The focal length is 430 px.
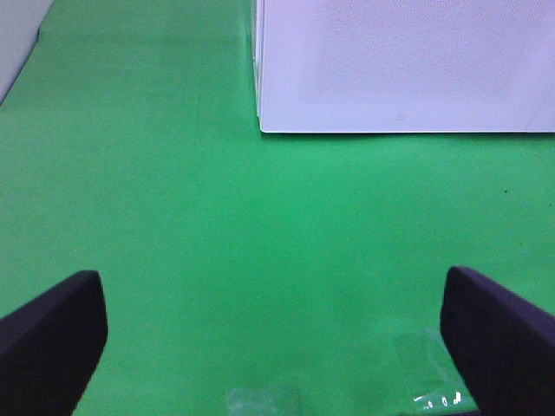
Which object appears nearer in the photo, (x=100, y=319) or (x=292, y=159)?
(x=100, y=319)

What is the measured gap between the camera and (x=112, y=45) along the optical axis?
67.9 centimetres

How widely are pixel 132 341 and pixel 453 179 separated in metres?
0.393

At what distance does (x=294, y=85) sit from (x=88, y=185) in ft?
0.855

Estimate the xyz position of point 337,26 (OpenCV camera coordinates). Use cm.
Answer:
(6.2, -16.4, 43.3)

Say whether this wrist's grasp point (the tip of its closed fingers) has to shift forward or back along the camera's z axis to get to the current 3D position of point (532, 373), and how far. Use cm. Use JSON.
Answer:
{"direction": "back", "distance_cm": 3.6}

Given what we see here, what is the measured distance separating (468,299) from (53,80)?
25.65 inches

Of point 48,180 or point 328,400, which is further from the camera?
point 48,180

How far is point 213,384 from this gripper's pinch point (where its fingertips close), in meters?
0.275

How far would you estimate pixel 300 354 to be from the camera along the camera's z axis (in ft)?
1.231

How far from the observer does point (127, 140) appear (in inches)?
21.28

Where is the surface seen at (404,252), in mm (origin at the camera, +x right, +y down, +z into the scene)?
(134, 66, 447)

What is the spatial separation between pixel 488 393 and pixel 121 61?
664mm

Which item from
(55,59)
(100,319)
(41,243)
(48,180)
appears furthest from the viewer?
(55,59)

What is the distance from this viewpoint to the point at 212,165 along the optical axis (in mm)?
518

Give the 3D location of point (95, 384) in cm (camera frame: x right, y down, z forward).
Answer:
(-14.7, 16.0, 35.4)

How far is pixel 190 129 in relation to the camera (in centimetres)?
55.9

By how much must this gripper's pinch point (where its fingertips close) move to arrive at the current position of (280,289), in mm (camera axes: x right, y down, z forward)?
(5, 65, 295)

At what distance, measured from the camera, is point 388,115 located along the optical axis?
526mm

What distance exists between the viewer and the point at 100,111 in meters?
0.576

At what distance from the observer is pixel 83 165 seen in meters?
0.510

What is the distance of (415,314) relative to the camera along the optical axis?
1.324ft

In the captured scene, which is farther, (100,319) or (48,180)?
(48,180)

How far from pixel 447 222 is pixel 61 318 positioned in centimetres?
44.6

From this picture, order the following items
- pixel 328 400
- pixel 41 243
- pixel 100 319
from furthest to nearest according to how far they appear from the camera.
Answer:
pixel 41 243
pixel 328 400
pixel 100 319

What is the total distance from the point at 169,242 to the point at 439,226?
0.291 meters

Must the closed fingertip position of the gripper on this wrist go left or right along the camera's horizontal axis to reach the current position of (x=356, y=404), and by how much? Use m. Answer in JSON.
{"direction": "right", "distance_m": 0.066}
